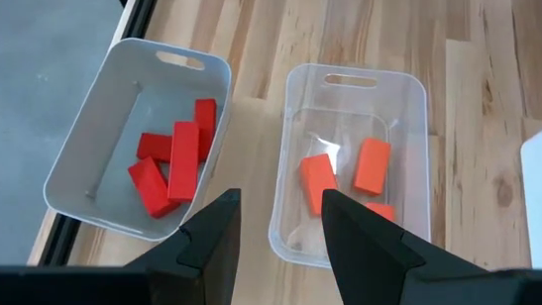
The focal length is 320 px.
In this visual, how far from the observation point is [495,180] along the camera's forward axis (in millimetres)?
375

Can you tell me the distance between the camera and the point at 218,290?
6.9cm

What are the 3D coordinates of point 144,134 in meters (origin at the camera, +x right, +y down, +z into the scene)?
(-0.149, -0.022, 0.371)

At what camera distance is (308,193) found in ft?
1.131

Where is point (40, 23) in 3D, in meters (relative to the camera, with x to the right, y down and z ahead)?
(-1.044, -0.585, 1.389)

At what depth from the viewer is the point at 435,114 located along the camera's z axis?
0.399 meters

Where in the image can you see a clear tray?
(404, 97)

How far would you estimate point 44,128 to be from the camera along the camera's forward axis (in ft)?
4.054

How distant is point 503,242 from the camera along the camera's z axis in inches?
13.97

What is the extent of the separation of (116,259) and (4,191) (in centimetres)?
117.1

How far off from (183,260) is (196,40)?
0.418 meters

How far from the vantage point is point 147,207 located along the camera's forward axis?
335 mm

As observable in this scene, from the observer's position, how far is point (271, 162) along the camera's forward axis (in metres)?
0.380

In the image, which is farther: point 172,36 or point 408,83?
point 172,36

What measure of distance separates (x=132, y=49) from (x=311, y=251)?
296 mm

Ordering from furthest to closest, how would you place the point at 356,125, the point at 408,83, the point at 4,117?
the point at 4,117 → the point at 356,125 → the point at 408,83

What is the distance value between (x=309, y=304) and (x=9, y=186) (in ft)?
4.356

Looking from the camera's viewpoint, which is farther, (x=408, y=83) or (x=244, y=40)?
(x=244, y=40)
